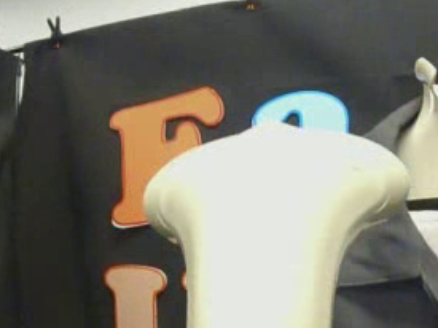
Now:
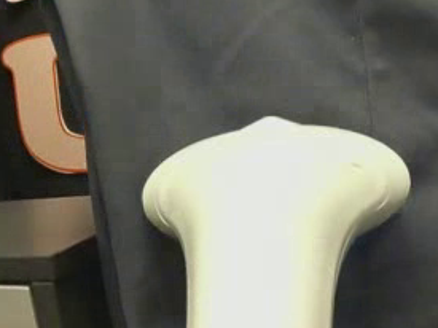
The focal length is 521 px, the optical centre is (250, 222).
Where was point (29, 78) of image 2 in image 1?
[130, 304]
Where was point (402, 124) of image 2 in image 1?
out of view
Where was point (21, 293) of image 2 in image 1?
out of view
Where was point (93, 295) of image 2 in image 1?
out of view
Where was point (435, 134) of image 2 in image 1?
out of view
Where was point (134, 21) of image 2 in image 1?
out of view
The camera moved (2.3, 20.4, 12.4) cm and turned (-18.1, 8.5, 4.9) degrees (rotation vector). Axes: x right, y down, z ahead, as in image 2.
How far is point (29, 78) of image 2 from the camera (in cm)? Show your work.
Same point in image 1: (130, 304)
Lens distortion: too large to triangulate
Estimated depth ≈ 91.5 cm
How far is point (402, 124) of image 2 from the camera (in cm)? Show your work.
Same point in image 1: out of view, so can't triangulate
Estimated depth ≈ 23.3 cm
